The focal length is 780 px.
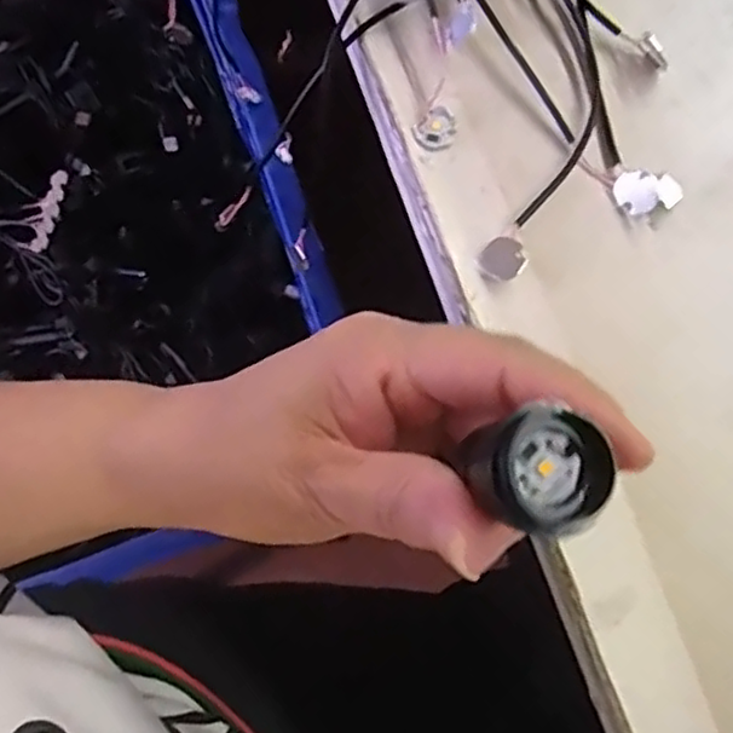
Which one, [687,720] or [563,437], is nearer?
[563,437]

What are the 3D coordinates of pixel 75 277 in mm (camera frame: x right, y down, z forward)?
(-249, -76, 672)

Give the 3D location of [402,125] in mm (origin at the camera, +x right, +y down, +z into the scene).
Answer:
(13, -85, 276)

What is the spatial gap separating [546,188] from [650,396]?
79mm

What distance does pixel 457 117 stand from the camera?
0.28 metres

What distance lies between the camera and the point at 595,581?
0.814 feet

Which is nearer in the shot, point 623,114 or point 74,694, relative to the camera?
point 74,694

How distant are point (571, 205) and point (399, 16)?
0.306 feet

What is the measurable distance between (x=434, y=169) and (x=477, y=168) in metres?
0.01

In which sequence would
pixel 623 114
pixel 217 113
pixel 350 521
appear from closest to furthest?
pixel 350 521, pixel 623 114, pixel 217 113

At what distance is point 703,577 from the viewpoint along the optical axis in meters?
0.25

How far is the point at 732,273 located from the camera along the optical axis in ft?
0.88

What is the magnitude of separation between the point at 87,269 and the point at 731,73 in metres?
0.53

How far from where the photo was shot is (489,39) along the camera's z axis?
0.916 ft

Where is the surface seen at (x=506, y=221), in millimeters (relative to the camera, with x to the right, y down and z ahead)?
(48, -50, 268)

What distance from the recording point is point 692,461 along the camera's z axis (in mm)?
255

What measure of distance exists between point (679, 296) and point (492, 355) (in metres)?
0.11

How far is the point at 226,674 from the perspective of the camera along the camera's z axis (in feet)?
1.51

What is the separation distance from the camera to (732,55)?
286 millimetres

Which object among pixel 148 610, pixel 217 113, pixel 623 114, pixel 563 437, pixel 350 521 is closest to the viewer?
pixel 563 437

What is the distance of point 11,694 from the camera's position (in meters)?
0.21

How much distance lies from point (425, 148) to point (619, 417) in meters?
0.13

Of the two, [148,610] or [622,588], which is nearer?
[622,588]
